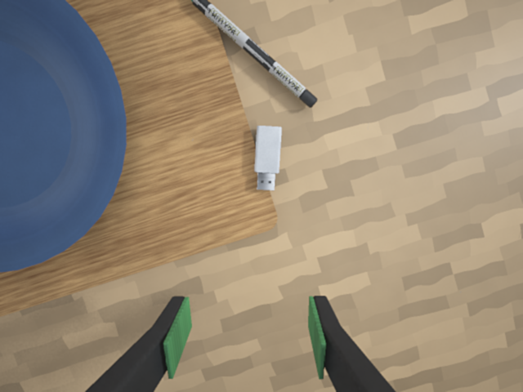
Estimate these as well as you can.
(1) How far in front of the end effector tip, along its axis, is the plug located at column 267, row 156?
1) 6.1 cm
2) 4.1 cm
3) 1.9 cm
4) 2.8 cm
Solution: 1
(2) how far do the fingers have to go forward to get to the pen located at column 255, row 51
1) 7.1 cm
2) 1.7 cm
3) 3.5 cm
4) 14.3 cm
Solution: 1
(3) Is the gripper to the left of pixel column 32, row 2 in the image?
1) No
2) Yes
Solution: 1
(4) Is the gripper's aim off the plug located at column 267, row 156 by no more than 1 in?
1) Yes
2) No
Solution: 2
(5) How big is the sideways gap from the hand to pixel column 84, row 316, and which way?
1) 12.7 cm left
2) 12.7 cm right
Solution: 1
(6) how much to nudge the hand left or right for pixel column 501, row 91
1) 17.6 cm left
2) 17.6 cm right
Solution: 2
